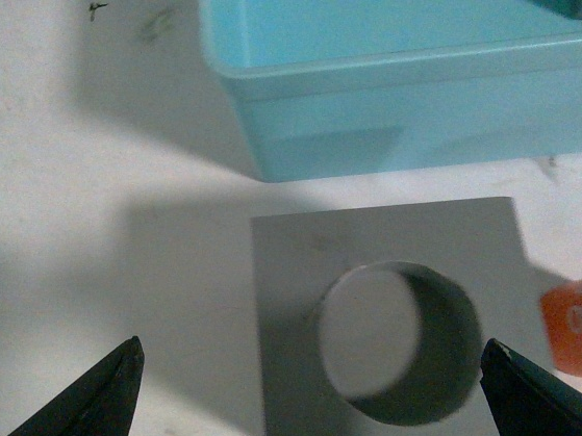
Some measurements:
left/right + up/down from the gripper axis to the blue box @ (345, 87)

right 0.018 metres and up 0.049 metres

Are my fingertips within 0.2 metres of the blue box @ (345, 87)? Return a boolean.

true

